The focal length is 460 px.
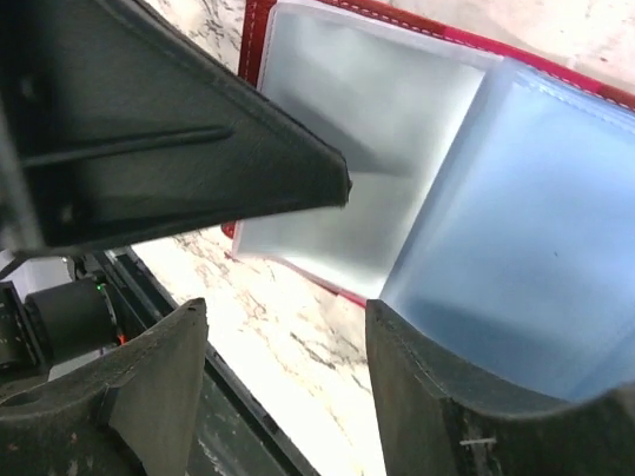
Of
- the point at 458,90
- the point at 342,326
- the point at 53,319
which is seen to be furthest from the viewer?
the point at 53,319

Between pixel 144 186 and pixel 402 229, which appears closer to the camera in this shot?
pixel 144 186

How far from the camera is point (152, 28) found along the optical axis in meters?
0.10

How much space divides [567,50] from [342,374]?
152mm

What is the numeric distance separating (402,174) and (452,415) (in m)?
0.11

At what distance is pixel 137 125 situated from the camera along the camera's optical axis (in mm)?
115

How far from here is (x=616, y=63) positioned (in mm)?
111

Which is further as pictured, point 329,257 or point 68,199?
point 329,257

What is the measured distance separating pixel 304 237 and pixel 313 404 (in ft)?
0.33

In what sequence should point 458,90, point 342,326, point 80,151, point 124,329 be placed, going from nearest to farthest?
point 80,151 < point 458,90 < point 342,326 < point 124,329

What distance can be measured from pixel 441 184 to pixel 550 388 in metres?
0.07

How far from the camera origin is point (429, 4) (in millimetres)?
140

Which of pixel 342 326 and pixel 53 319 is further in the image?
pixel 53 319

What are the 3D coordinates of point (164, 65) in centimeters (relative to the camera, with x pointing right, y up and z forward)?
(-3.7, 4.2, 11.1)

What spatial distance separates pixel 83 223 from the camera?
0.12 metres

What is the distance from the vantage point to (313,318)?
21.5cm

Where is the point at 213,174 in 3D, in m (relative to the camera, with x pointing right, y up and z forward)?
(-0.027, 0.017, 0.122)

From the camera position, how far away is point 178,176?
12.1cm

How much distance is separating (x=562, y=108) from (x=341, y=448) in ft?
0.59

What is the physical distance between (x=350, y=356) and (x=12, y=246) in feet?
0.46

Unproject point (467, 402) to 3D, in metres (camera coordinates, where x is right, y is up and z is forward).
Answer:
(0.022, -0.024, 0.067)

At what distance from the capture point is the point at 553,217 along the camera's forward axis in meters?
0.12

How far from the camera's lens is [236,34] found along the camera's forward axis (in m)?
0.20
